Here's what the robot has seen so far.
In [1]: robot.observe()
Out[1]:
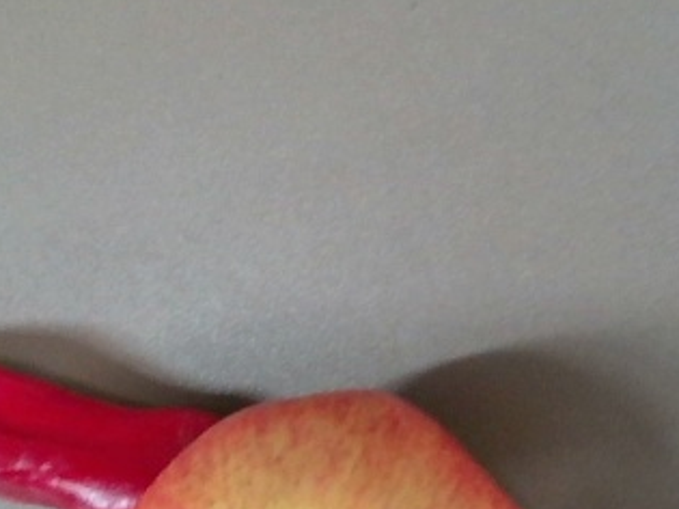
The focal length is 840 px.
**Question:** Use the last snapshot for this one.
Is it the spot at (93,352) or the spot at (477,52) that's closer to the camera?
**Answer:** Closer: the spot at (477,52)

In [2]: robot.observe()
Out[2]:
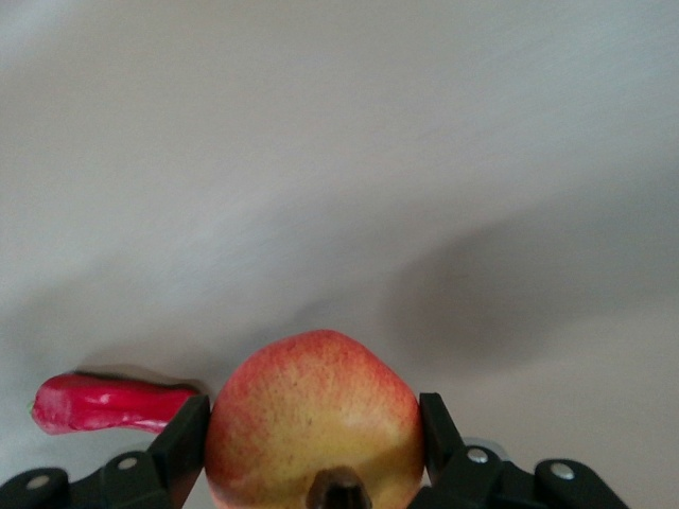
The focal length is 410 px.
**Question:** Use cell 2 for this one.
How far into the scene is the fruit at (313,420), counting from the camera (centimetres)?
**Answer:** The fruit at (313,420) sits about 11.8 cm away.

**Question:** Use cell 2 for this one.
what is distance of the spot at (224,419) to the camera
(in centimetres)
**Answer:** 12.9 cm, roughly.

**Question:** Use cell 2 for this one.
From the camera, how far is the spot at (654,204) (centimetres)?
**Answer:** 18.4 cm or so.

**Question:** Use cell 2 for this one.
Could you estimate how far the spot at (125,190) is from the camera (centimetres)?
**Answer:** It's 26.4 cm away.

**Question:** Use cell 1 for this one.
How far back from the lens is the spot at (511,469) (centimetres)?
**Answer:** Looks like 16.6 cm.

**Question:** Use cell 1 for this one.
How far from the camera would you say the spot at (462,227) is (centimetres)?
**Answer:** About 16.9 cm.

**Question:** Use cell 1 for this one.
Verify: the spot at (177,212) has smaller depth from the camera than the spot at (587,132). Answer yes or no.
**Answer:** No.

